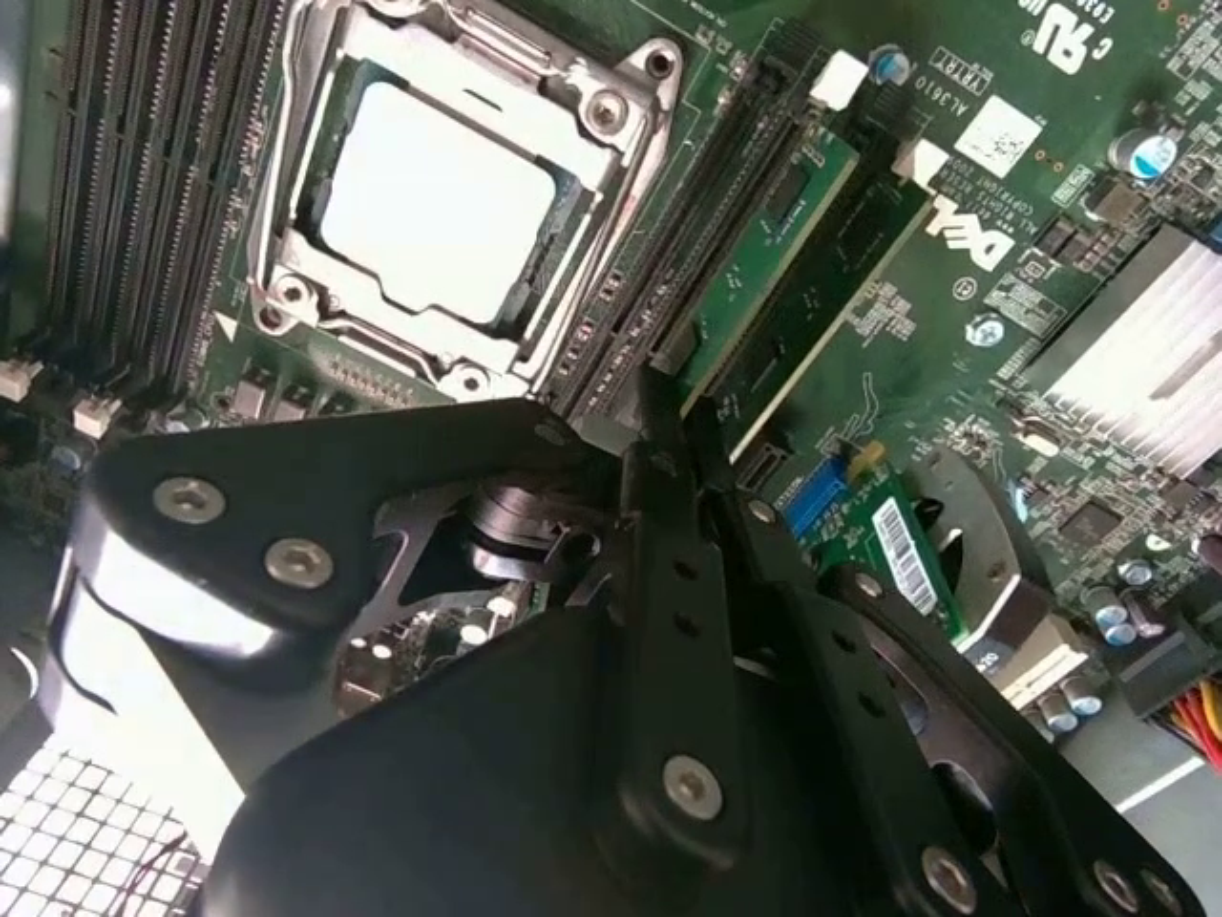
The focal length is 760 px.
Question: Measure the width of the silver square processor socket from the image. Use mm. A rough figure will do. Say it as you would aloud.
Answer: forty-four millimetres

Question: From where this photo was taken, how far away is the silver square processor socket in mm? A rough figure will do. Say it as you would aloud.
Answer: one hundred fifty-eight millimetres

